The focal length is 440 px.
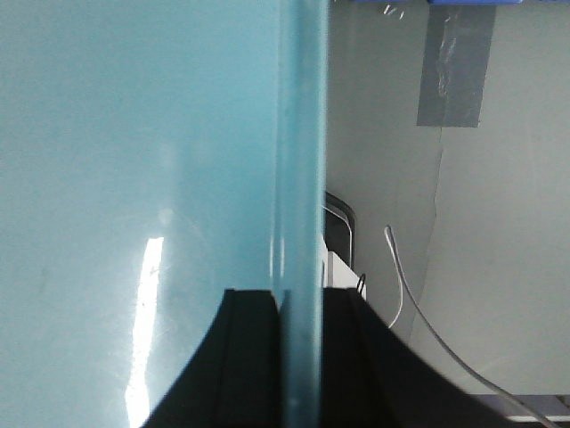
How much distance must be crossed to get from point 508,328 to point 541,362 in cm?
25.4

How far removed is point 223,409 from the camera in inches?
2.73

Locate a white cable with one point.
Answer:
[418, 311]

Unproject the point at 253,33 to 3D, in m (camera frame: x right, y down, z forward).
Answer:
(-0.012, -0.065, 0.174)

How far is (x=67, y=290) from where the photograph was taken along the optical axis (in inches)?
6.55

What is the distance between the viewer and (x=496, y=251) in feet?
3.359

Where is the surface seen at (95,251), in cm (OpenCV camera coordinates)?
(-7.1, 1.9, 16.5)

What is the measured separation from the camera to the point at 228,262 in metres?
0.170

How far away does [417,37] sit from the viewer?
3.155 ft

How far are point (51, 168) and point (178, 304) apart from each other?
0.068m

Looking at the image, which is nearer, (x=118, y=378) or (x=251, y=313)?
(x=251, y=313)

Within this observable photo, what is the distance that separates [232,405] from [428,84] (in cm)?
99.9

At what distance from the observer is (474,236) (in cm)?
102.3

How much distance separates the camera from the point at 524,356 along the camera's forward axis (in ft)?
3.856

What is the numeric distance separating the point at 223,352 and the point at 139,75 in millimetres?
115

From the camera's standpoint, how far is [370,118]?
3.290ft

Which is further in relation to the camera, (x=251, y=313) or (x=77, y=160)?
(x=77, y=160)

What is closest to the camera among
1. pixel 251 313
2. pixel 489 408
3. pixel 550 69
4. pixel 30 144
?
pixel 489 408
